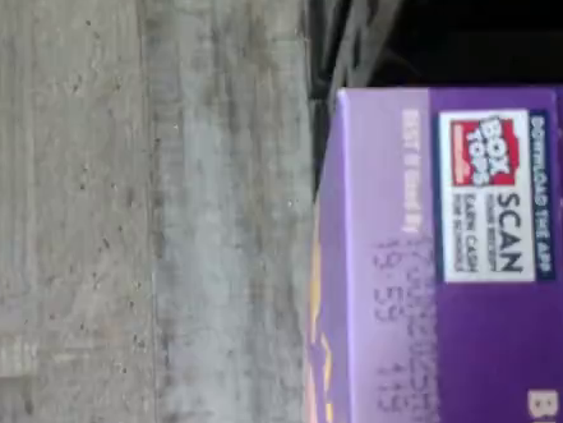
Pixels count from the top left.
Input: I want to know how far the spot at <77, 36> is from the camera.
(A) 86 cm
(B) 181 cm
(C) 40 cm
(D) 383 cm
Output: (C)
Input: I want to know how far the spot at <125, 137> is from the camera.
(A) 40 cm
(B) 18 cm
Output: (A)
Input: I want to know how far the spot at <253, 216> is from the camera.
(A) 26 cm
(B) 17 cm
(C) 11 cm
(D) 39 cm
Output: (D)
